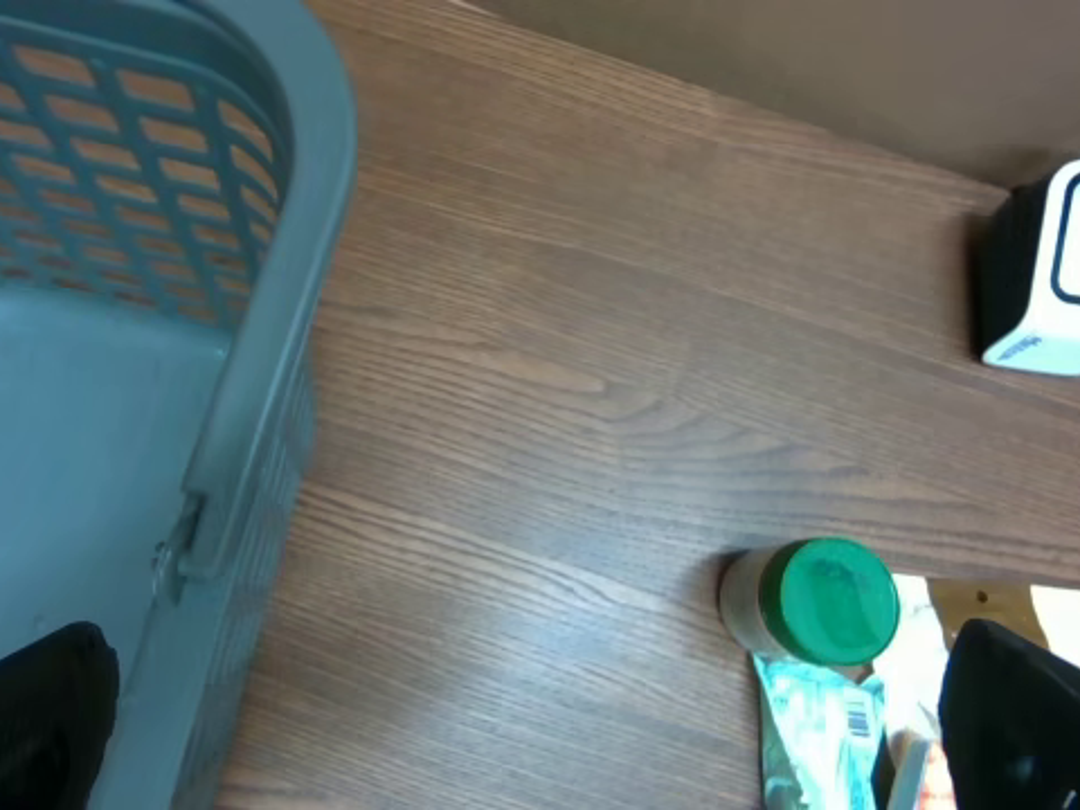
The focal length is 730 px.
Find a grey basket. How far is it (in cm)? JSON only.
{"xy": [68, 160], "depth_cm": 29.0}
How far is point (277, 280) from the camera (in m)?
0.184
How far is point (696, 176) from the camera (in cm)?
53.5
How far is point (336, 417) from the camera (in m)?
0.461
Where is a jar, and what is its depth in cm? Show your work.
Location: (808, 606)
Opposite edges: (721, 601), (898, 601)
Span in pixels = 898 - 721 = 177 px
Real span ~ 9.8 cm
Depth = focal length * real span / span in pixels = 730 * 9.8 / 177 = 40.4 cm
